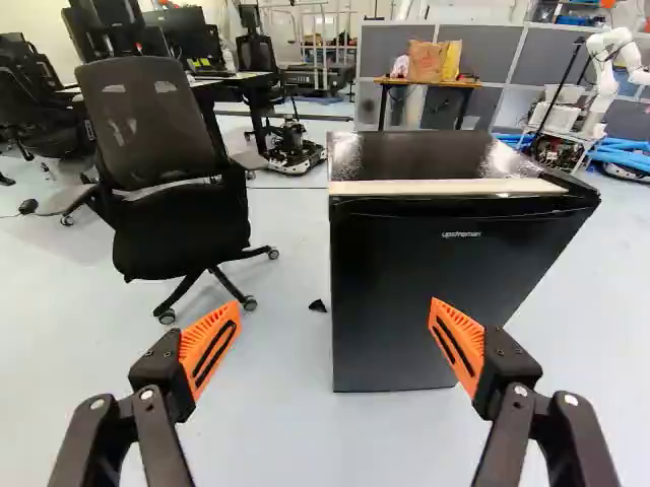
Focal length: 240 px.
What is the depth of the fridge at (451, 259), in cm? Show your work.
True size ≈ 44.8 cm
Edge pixels: (330, 262), (557, 257)
Size in pixels = sqrt((557 - 330)^2 + (262 - 257)^2) = 227 px
Depth = focal length * true size / size in pixels = 240 * 44.8 / 227 = 47.4 cm
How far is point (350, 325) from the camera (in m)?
0.597
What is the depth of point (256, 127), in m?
2.378
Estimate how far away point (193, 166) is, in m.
0.950
